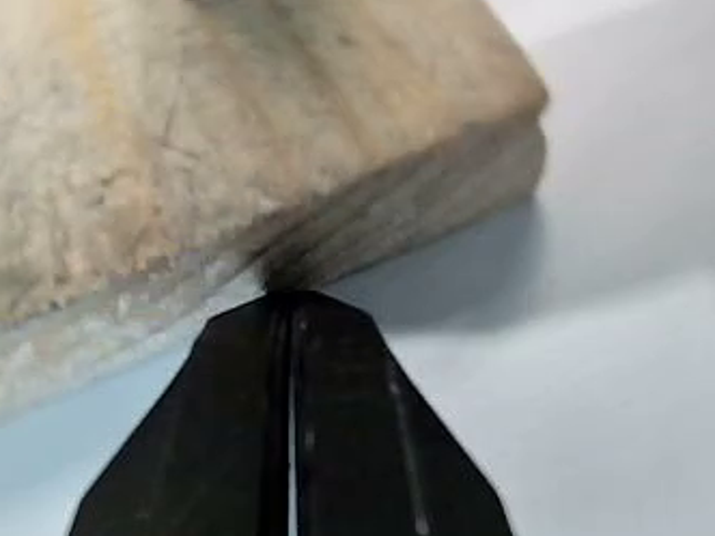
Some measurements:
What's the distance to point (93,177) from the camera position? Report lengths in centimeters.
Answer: 7.5 centimeters
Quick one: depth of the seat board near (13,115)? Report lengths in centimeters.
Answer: 7.9 centimeters
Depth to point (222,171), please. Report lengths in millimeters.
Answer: 75 millimeters
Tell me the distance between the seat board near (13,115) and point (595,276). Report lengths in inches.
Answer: 3.2 inches
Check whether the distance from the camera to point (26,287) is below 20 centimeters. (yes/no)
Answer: yes
